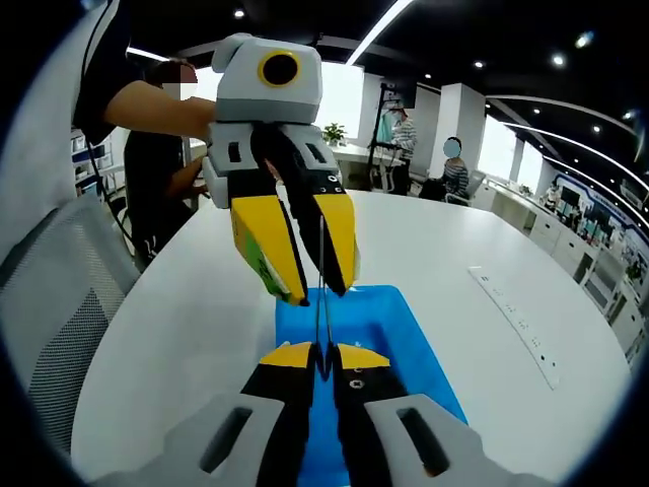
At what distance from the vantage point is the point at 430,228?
502mm

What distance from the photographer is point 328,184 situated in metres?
0.115

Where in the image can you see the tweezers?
[325, 305]

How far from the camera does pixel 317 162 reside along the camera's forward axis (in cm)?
12.4

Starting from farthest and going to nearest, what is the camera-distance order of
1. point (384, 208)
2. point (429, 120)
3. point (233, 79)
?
point (429, 120) > point (384, 208) > point (233, 79)

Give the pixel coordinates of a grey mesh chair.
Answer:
[61, 325]

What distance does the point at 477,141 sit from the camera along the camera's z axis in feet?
9.854

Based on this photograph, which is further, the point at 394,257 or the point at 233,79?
the point at 394,257

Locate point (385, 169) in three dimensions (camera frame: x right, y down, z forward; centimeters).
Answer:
(63.5, -82.6, 210.7)

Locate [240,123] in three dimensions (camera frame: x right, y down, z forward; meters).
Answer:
(-0.060, -0.088, 0.124)

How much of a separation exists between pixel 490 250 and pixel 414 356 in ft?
1.521

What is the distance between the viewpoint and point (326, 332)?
212mm

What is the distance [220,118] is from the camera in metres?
0.117

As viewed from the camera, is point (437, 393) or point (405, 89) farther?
point (405, 89)

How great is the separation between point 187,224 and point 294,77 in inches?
15.80

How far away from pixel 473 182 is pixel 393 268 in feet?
8.332

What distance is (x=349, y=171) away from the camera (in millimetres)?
2676

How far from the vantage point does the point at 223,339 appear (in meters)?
0.189

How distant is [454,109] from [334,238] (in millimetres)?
4416
